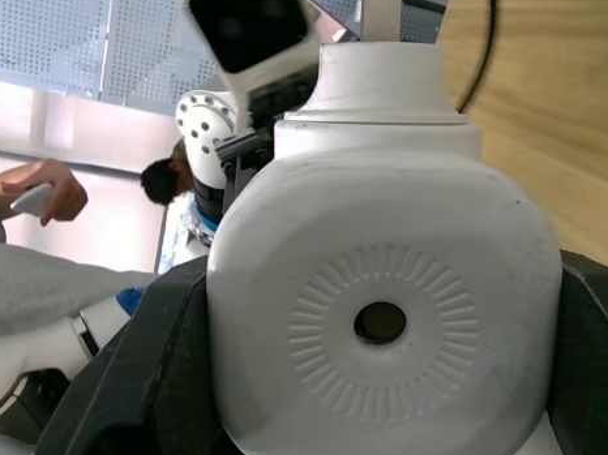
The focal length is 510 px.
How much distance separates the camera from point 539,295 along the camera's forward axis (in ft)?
0.252

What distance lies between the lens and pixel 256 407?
0.084 m

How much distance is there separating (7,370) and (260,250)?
31.6cm

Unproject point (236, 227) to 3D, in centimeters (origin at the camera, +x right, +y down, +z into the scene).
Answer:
(-1.0, 0.0, 7.7)

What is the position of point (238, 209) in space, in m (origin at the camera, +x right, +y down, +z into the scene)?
(-0.010, -0.003, 0.078)

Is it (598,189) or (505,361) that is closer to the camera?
(505,361)

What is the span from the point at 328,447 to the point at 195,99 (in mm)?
282

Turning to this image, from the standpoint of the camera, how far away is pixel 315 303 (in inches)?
3.13

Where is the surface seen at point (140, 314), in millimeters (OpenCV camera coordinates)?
(-24, 13, 75)

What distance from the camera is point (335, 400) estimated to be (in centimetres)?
8.4

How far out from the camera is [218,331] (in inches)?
3.18

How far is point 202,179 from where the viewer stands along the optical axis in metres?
0.362

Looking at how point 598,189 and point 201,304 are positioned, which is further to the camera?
point 598,189

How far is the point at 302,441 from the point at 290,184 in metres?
0.043

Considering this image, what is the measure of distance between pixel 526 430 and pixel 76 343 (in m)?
0.335

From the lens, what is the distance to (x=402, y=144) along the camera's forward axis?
3.03 inches

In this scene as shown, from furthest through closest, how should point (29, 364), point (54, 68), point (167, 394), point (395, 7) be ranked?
point (54, 68)
point (29, 364)
point (395, 7)
point (167, 394)

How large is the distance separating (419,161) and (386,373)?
0.035 metres

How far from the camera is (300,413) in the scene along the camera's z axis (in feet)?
0.276

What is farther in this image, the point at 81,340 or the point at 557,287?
the point at 81,340

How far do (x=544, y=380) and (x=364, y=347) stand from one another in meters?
0.030

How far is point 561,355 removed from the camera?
0.260 ft

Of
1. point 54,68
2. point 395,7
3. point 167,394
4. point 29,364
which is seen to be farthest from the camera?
point 54,68
